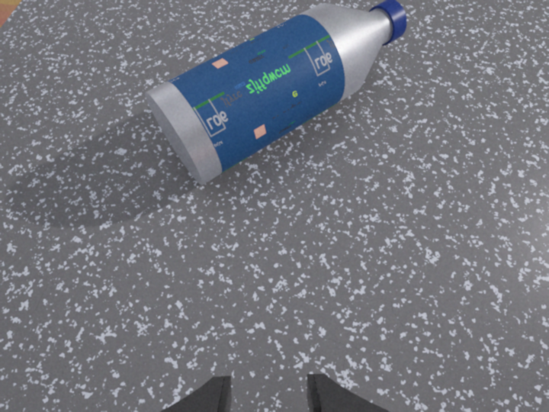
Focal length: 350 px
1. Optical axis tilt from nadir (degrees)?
25
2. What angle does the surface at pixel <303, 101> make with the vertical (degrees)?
20
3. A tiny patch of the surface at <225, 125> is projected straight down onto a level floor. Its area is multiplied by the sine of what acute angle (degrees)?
41
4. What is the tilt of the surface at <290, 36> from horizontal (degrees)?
1
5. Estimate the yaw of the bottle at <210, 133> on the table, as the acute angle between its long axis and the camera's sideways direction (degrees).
36
